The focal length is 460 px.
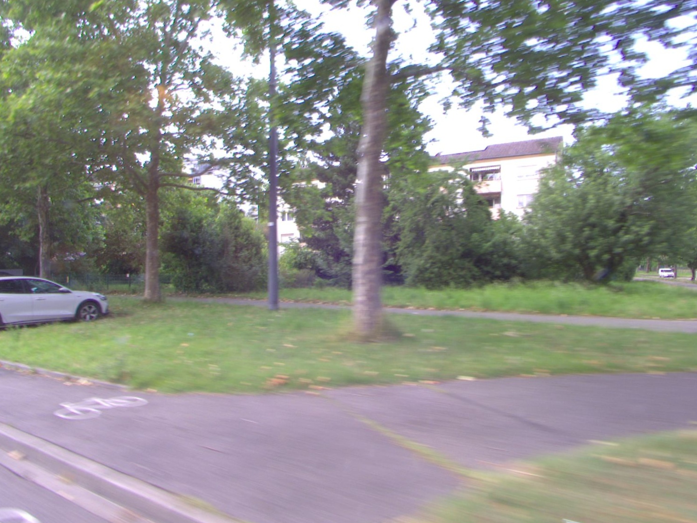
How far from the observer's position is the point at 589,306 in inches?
576

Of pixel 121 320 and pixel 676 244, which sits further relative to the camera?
pixel 676 244

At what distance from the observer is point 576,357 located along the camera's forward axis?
22.7ft

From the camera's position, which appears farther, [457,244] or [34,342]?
[457,244]

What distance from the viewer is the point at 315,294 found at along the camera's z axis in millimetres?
21323

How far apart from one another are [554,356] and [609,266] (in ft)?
60.1

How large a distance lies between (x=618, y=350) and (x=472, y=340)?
8.13ft

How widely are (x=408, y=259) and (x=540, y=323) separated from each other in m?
13.4

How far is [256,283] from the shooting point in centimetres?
2486

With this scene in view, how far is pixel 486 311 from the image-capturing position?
1582 centimetres

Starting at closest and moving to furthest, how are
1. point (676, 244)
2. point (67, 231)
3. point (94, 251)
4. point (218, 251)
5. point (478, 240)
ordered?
point (676, 244)
point (478, 240)
point (218, 251)
point (67, 231)
point (94, 251)

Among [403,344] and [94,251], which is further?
[94,251]

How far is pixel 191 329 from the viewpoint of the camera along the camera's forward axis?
397 inches

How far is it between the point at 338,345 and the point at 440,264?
16.3 meters

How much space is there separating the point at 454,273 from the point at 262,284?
10061 millimetres

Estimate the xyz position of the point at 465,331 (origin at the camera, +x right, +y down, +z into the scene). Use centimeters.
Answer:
(255, 146, 984)

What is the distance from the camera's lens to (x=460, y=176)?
877 inches

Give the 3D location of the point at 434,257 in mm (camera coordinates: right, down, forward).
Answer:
(4430, -183, 23480)

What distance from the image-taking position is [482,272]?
24292 mm

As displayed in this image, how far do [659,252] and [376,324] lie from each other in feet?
54.1

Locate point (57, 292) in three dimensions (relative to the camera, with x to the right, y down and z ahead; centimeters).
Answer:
(-856, 89, 1347)

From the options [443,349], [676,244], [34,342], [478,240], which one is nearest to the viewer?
[443,349]

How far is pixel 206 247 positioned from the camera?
964 inches
